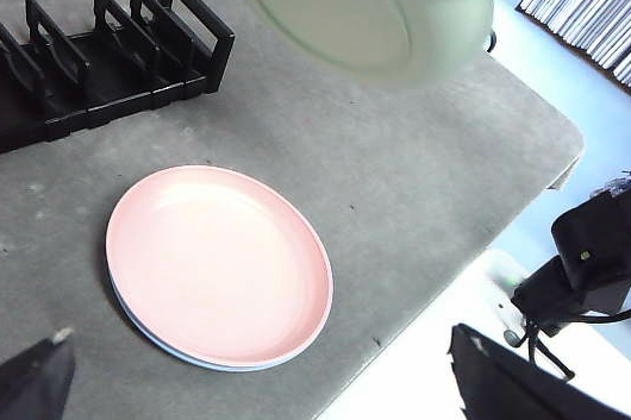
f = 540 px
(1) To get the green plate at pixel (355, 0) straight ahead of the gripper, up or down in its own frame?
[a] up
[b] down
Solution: a
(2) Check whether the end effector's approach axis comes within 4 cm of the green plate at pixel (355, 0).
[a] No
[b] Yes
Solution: a
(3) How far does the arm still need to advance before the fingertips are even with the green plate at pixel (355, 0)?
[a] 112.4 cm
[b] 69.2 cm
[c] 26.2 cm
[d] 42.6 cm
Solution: c
